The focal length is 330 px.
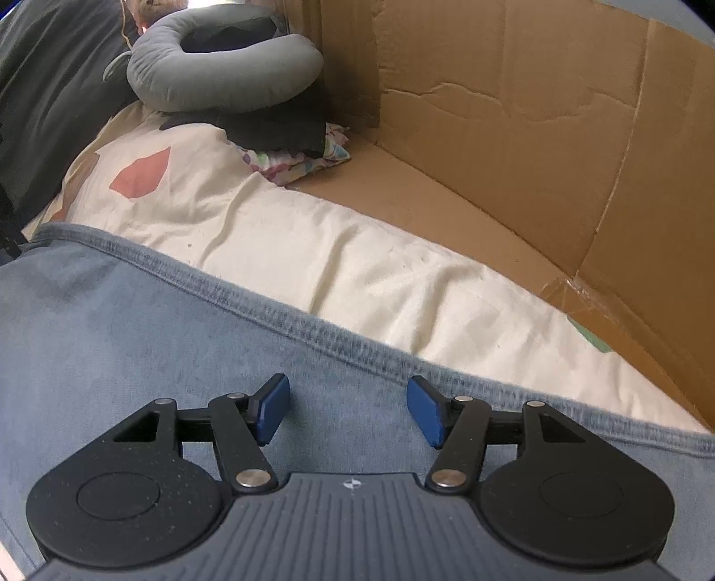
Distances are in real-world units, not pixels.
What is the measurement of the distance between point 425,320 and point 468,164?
0.626ft

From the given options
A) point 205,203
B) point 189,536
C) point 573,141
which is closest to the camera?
point 189,536

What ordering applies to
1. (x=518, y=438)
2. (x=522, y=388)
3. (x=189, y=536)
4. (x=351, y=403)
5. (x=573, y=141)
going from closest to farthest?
1. (x=189, y=536)
2. (x=518, y=438)
3. (x=522, y=388)
4. (x=351, y=403)
5. (x=573, y=141)

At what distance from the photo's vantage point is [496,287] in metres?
0.198

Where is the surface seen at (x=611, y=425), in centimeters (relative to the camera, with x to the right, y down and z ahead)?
(12.3, 5.8, 11.7)

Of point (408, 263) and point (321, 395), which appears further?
point (408, 263)

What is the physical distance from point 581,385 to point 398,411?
109 mm

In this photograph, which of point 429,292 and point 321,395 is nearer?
point 321,395

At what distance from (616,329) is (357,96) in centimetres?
39.8

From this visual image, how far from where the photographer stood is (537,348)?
0.563ft

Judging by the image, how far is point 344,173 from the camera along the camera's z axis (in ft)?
1.149

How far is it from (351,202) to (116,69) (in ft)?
1.313

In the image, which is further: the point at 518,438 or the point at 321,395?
the point at 321,395

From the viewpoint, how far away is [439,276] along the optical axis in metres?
0.200

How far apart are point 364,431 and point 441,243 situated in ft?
0.569

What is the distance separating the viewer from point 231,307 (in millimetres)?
195

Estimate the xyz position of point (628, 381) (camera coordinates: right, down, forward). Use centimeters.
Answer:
(17.1, 4.8, 15.2)

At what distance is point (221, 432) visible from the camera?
0.235 ft

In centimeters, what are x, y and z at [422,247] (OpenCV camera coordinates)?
(4.5, -3.8, 21.7)

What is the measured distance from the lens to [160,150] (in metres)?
0.257

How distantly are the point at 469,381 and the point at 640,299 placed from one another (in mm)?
171

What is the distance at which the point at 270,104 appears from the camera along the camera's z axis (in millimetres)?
321

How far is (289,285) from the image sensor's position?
20.3 centimetres
